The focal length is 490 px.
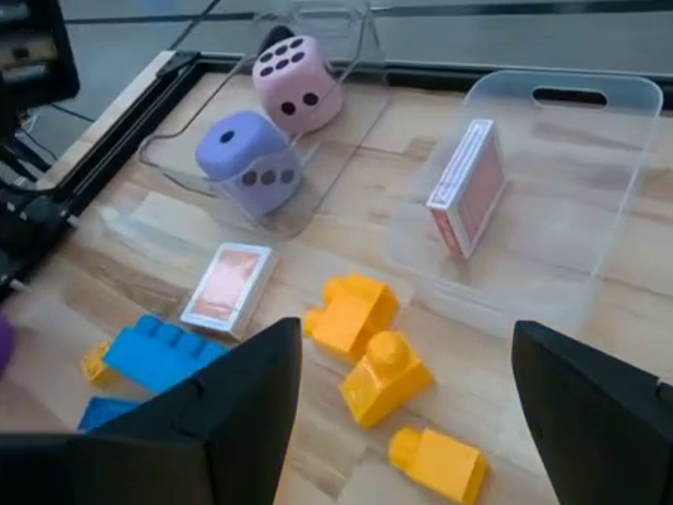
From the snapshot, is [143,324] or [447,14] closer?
[143,324]

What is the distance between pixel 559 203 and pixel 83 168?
0.662m

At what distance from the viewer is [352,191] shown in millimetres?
503

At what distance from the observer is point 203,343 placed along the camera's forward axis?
0.437 m

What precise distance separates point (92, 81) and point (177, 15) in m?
0.762

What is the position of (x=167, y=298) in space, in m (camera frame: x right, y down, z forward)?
(-0.179, 0.049, 0.528)

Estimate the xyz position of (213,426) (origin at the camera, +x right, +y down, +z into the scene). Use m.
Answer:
(-0.015, 0.022, 0.062)

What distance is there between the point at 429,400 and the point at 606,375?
0.289 m

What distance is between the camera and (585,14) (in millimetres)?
1825

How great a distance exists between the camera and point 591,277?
13.72 inches

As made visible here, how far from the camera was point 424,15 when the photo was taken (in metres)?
2.268

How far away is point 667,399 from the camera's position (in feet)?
0.215

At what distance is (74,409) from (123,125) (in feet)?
1.478

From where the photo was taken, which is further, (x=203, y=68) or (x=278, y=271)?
(x=203, y=68)

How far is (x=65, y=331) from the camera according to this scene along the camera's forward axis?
0.569 meters

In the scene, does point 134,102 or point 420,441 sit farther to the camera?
point 134,102

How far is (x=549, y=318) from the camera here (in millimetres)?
345
